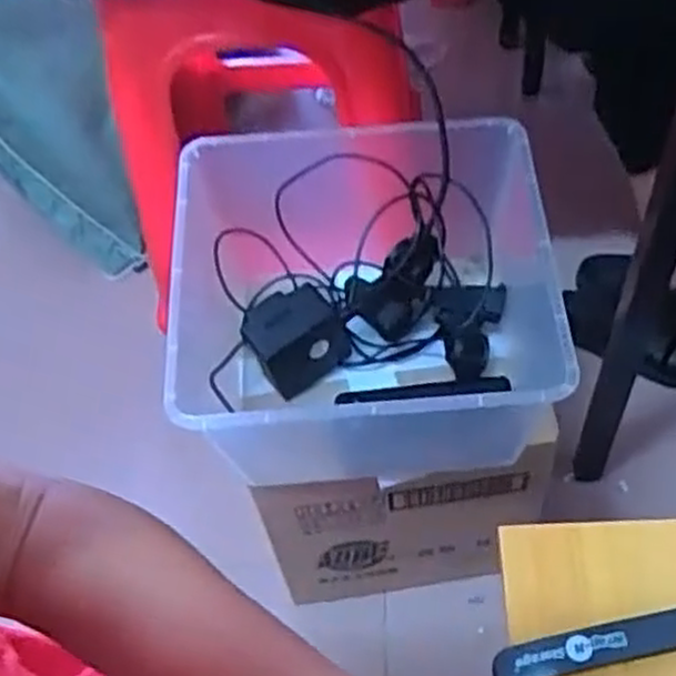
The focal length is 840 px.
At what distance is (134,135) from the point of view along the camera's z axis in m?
1.083

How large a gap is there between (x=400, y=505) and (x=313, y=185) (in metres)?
0.308

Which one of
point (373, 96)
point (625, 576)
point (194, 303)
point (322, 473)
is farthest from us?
point (373, 96)

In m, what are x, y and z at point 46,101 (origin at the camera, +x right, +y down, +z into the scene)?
(-0.398, -0.313, 1.286)

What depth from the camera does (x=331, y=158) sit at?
0.797 metres

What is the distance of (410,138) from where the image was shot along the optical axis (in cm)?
78.6

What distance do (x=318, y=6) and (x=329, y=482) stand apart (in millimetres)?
461

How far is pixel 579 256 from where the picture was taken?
1264 millimetres

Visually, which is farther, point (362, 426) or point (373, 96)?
point (373, 96)

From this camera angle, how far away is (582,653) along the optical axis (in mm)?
392

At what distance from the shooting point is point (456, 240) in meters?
0.849

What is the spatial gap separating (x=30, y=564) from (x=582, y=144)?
1.519 metres

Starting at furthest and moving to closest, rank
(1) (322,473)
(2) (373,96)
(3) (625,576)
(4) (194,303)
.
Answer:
(2) (373,96) → (4) (194,303) → (1) (322,473) → (3) (625,576)

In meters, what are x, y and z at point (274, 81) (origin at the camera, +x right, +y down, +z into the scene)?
(-0.092, -0.388, 1.426)

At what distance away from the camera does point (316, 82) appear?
4.657 ft

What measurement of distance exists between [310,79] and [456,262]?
63.6cm

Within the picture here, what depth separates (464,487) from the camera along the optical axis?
78.2cm

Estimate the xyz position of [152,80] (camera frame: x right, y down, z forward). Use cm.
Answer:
(-20.1, -27.6, 102.7)

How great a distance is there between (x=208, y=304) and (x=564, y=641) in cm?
53.9

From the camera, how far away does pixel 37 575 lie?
32.5 cm

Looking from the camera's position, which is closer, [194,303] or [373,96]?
[194,303]

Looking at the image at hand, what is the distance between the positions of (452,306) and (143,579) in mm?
534
